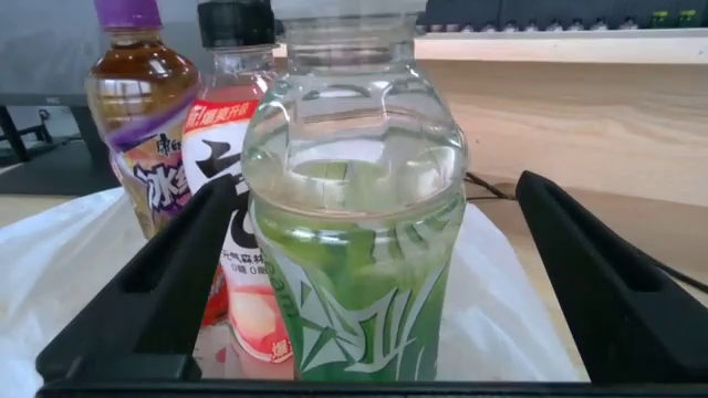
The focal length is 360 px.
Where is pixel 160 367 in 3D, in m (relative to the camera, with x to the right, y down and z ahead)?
(-0.031, 0.027, 0.059)

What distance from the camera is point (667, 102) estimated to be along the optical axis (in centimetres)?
36.9

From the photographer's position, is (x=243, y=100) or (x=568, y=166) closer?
(x=243, y=100)

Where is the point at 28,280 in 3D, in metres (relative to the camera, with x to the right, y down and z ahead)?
(-0.197, 0.049, 0.219)

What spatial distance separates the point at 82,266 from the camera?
0.796ft

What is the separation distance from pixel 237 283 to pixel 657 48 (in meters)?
0.350

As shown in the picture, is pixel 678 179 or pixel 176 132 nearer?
pixel 176 132

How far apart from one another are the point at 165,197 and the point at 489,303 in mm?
194

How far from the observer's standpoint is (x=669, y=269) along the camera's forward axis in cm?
30.1

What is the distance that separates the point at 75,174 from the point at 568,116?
0.654 m

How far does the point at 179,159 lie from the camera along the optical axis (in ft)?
0.674

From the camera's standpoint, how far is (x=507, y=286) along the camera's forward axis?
20.1cm

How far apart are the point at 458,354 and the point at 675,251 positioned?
271mm

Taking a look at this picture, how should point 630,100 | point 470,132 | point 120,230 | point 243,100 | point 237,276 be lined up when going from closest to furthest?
point 243,100 → point 237,276 → point 120,230 → point 630,100 → point 470,132

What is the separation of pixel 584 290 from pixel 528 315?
111 mm

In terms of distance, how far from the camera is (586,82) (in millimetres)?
391

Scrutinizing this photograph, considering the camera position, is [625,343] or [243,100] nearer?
[625,343]

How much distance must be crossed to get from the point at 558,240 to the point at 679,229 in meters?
0.367

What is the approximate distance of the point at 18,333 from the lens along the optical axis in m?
0.203

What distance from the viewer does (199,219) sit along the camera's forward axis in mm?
99

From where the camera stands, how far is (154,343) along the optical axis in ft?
0.228

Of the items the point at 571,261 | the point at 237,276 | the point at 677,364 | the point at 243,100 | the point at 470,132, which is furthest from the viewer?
the point at 470,132

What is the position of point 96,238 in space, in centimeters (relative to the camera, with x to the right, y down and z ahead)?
(-17.6, 2.6, 24.7)
